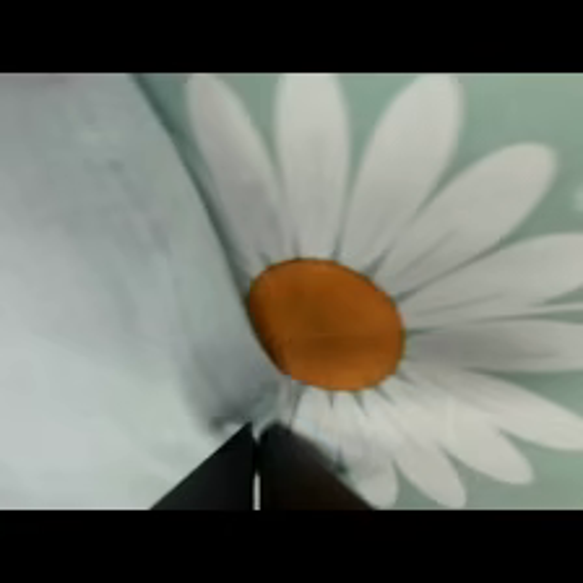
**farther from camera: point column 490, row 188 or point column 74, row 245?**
Point column 74, row 245, I'd say.

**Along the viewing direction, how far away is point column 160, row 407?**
Roughly 18.0 centimeters from the viewpoint.

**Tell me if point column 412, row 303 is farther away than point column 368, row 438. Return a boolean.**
false

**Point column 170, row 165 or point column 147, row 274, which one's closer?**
Point column 170, row 165 is closest.

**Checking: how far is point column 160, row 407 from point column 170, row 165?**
Looks like 7.9 centimeters.

